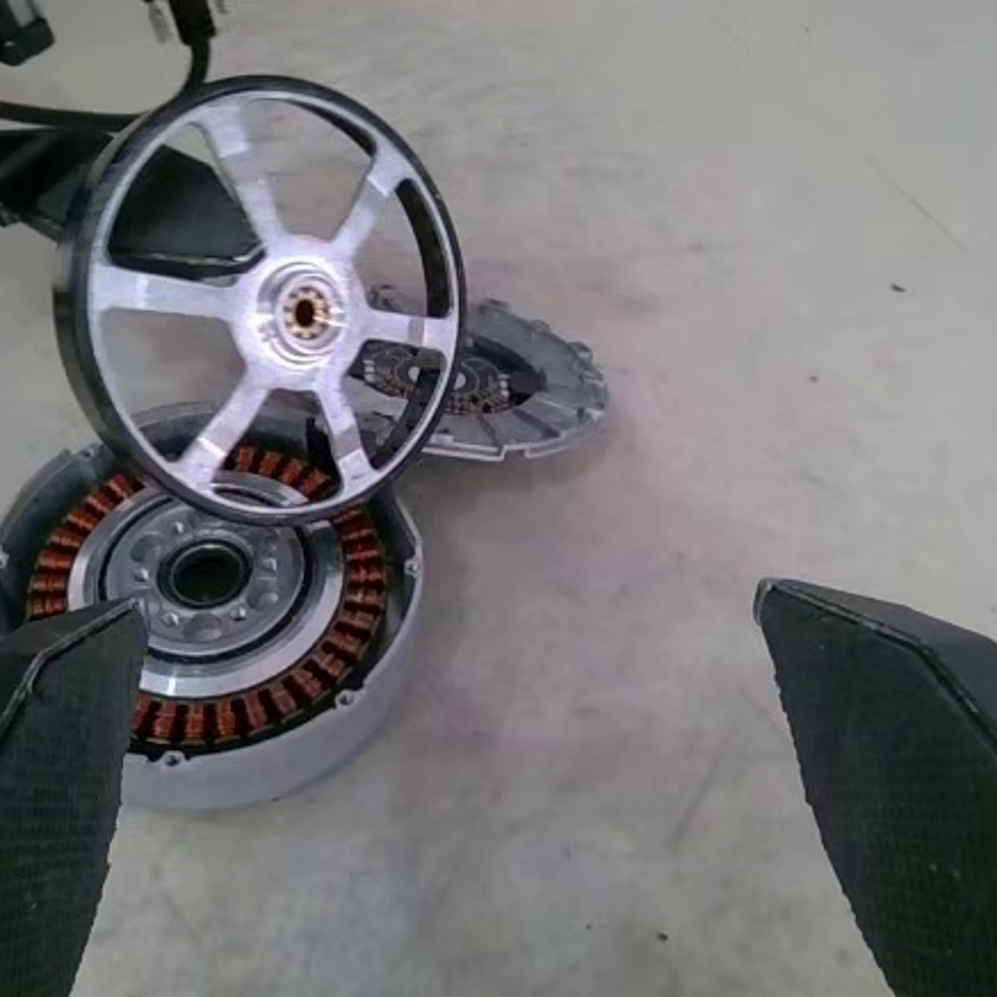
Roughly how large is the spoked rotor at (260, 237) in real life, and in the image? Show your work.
Real size ~ 8.1 cm
Opposite edges: (260, 78), (260, 523)
Apparent size = 523 - 78 = 445 px
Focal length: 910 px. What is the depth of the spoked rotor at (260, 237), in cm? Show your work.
Distance = focal length * real size / apparent size = 910 * 8.1 / 445 = 16.6 cm
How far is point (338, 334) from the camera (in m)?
0.176
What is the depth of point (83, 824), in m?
0.079
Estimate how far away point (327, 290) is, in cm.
17.2
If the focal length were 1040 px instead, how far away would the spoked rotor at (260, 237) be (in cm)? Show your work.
Distance = focal length * real size / apparent size = 1040 * 8.1 / 445 = 18.9 cm
